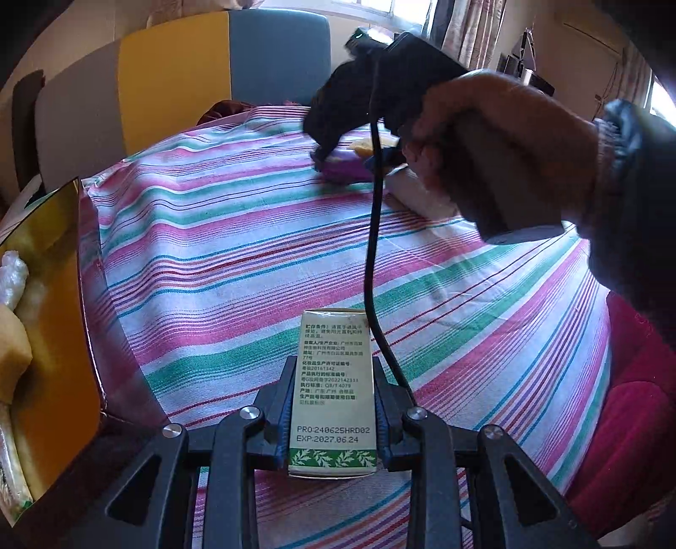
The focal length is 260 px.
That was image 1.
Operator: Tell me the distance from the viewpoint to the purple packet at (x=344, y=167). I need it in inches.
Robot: around 9.2 inches
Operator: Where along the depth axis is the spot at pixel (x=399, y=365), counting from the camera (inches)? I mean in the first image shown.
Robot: around 5.4 inches
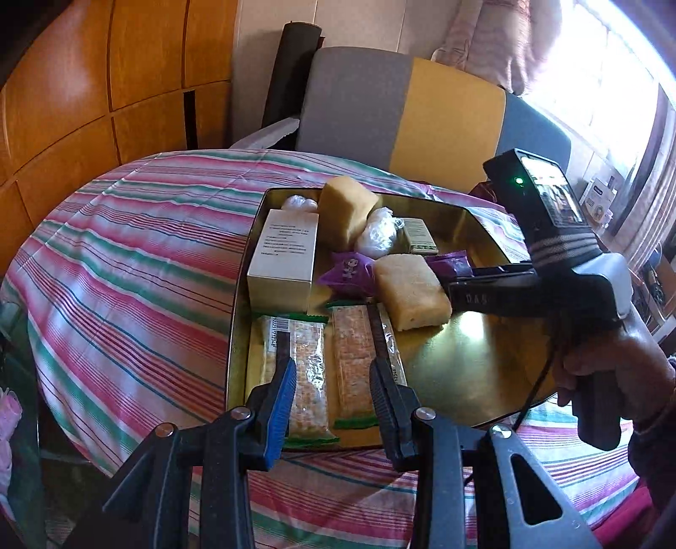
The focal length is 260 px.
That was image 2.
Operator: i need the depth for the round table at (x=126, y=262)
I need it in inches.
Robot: around 10.2 inches
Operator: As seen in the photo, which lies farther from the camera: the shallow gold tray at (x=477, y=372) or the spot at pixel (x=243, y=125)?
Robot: the spot at pixel (x=243, y=125)
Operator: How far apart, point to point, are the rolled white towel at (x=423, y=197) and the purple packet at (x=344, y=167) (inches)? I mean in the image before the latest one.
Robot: around 3.2 inches
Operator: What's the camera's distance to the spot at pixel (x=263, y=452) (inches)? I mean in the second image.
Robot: around 2.3 inches
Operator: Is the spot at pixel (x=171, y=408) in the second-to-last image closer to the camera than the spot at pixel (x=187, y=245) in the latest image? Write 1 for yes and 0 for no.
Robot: 1
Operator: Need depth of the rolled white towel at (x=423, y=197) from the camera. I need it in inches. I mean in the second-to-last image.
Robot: around 8.4 inches
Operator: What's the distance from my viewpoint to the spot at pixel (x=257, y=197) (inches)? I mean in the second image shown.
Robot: around 14.7 inches
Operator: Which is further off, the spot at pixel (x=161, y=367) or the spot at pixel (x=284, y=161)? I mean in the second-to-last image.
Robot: the spot at pixel (x=284, y=161)
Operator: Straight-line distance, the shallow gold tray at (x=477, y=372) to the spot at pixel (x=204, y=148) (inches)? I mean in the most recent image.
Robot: around 51.5 inches
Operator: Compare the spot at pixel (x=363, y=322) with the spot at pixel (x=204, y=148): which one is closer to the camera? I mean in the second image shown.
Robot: the spot at pixel (x=363, y=322)
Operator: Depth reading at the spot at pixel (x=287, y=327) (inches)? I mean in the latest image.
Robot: around 7.7 inches
